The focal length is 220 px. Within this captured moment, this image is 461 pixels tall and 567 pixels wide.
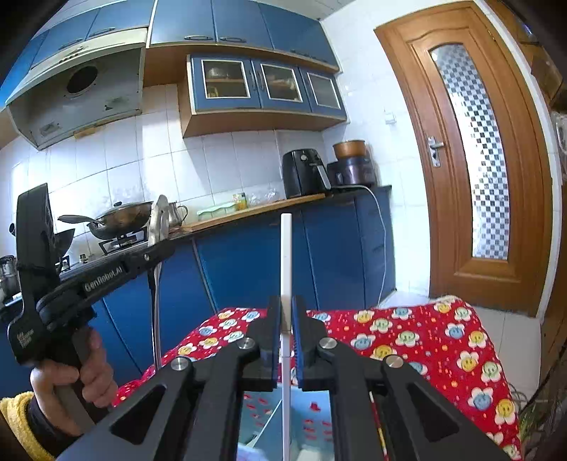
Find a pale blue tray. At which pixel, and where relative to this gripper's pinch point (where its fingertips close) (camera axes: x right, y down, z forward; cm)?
[312, 415], offset (2.3, 11.1, 1.7)

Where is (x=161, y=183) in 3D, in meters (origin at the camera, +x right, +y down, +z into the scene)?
(-0.679, -0.347, 1.032)

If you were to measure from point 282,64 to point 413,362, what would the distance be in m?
1.547

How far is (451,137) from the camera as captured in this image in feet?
2.732

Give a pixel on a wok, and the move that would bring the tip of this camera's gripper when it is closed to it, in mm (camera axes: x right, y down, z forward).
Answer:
[121, 218], offset (-627, -143, 529)

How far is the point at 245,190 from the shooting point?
4.302ft

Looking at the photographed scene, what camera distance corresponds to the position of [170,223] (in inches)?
38.94

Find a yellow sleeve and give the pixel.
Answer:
(21, 422)

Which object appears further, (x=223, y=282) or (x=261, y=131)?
(x=261, y=131)

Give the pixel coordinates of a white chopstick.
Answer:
(285, 255)

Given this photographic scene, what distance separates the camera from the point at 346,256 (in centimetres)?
112.9

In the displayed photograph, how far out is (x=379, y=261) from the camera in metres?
1.321

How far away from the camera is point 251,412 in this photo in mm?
176

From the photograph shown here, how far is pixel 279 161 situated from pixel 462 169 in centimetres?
119.1

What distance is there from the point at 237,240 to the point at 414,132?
119.3 centimetres

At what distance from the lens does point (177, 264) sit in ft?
2.174

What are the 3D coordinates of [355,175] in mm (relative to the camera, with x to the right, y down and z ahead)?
(448, -444, 1256)

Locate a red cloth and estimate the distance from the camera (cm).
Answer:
[425, 340], 26.2 cm

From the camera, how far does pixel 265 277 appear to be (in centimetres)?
85.4

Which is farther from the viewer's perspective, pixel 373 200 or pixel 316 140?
pixel 316 140

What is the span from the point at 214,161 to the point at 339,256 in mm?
907

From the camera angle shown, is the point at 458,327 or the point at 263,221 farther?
the point at 263,221
